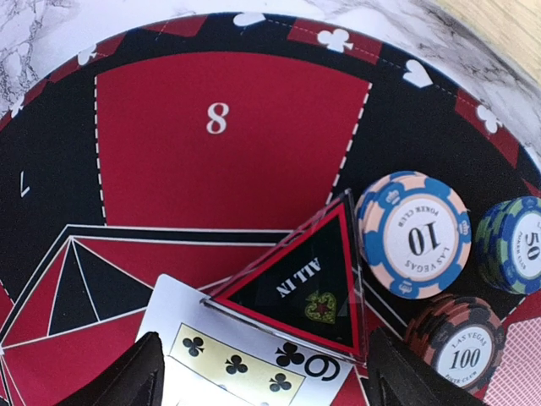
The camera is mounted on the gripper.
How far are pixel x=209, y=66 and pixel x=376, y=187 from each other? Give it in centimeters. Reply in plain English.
distance from pixel x=209, y=66 to pixel x=376, y=187 is roughly 8.8 cm
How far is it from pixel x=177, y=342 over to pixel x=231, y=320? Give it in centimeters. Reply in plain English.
As the crow flies, pixel x=177, y=342 to pixel x=231, y=320 is 2.7 cm.
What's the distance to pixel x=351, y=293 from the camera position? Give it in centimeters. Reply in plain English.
The range from the camera to pixel x=351, y=293 is 10.3 cm.
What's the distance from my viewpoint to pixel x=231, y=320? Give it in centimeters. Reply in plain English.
The camera is separated from pixel x=231, y=320 by 10.9 cm.
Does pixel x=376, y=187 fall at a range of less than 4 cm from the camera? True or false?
false
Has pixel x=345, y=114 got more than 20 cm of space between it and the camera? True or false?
false
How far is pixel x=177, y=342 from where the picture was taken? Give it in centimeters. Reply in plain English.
The distance from the camera to pixel x=177, y=342 comes out to 11.0 cm.
